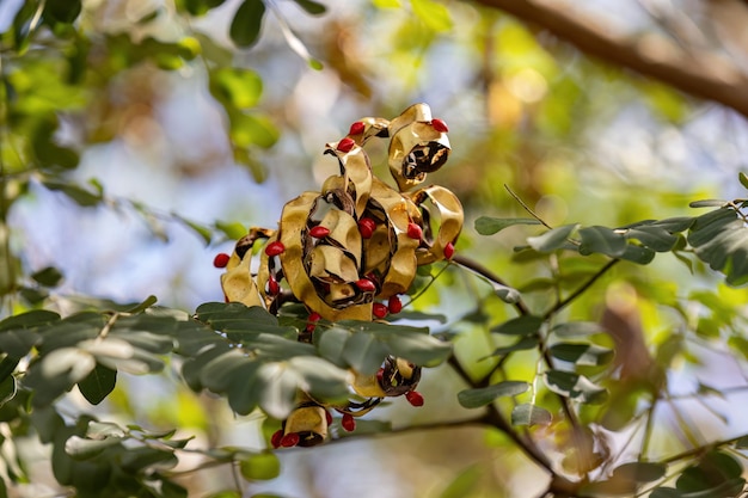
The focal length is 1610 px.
Input: Measure the straight-line distance from the sunlit leaf at (490, 393) to the green leaf at (241, 321). A rough figure will do.
Output: 14 cm
Input: Can you estimate how long the green leaf at (241, 321) is? A rough figure will do.
Output: 4 cm
Input: Tell me the distance from the viewpoint to the sunlit leaf at (490, 393). A rough figure will do.
Output: 71 cm
Input: How long is the sunlit leaf at (490, 393) please? A rough figure will do.
Output: 3 cm
Input: In this picture, how far from the camera is the green leaf at (241, 321)? A rough figure will do.
Output: 62 cm
